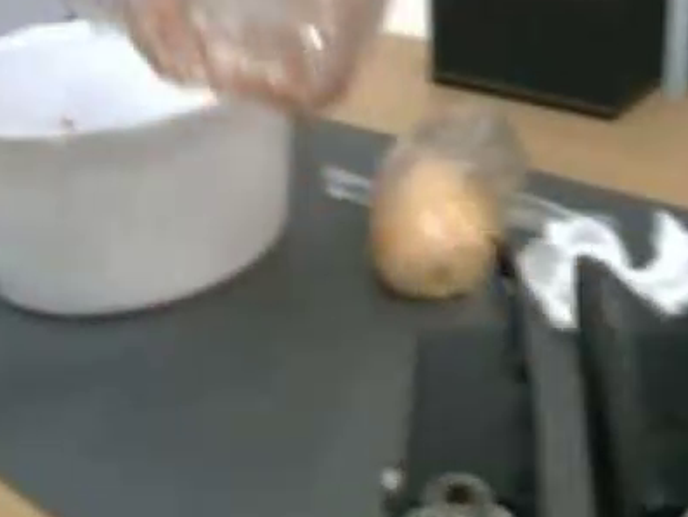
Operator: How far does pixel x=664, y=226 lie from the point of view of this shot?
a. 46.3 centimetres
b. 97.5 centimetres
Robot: a
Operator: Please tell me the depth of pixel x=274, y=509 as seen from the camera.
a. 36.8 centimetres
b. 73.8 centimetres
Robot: a
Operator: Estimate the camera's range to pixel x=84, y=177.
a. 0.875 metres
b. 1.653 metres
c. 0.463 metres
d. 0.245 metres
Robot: c
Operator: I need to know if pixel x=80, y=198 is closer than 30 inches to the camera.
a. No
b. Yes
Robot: b
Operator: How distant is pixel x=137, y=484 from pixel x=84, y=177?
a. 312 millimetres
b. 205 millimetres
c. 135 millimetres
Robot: c
